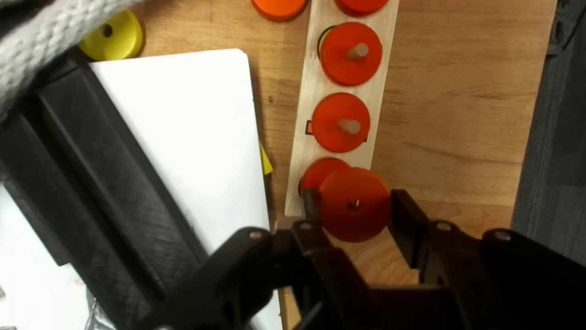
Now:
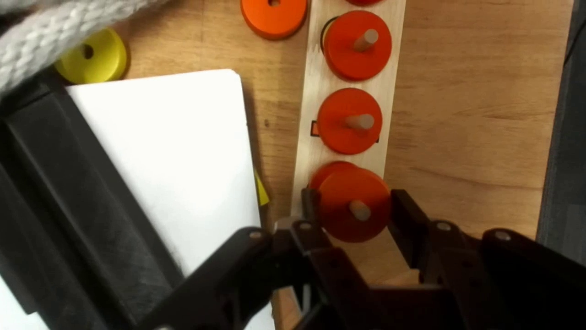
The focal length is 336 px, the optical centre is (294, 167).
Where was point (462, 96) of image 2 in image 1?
[451, 77]
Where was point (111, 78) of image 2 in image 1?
[128, 55]
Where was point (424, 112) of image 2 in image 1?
[416, 91]
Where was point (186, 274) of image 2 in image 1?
[198, 234]
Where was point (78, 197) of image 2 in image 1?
[103, 163]
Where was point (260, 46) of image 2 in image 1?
[265, 27]
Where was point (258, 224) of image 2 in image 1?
[262, 191]
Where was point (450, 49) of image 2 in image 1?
[442, 32]
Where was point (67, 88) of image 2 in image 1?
[91, 64]
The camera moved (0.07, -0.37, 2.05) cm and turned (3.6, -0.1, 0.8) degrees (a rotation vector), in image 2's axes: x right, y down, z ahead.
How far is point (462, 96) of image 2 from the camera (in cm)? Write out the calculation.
Same point in image 1: (451, 77)
Lens distortion: small
Without the rotation = (451, 77) rotated by (-3.6, 0.1, -0.8) degrees = (448, 97)
Disparity in x = 448 - 462 = -14 px
Pixels from centre = 448 - 294 = 154 px
Depth = (focal length · move right - pixels from centre · move ahead) / disparity = (336 · 0.07 - 154 · 2.05) / (-14) = (23.52 - 315.7) / (-14) = -292.18 / (-14) = 20.9 cm
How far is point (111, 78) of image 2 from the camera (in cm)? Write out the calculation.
Same point in image 1: (128, 55)
Lens distortion: small
Without the rotation = (128, 55) rotated by (-3.6, 0.1, -0.8) degrees = (130, 80)
Disparity in x = 130 - 111 = 19 px
Pixels from centre = 130 - 294 = -164 px
Depth = (focal length · move right - pixels from centre · move ahead) / disparity = (336 · 0.07 - (-164) · 2.05) / 19 = (23.52 - (-336.2)) / 19 = 359.72 / 19 = 18.9 cm
